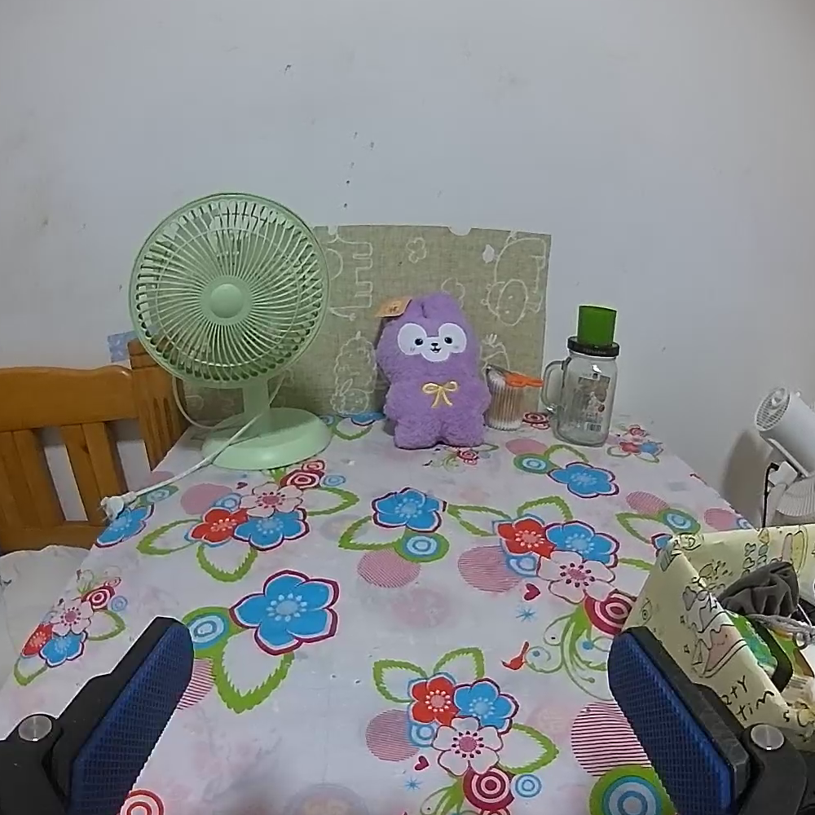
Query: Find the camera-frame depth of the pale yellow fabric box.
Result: 258 mm.
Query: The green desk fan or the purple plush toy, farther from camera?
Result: The purple plush toy.
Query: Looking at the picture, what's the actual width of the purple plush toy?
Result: 124 mm.
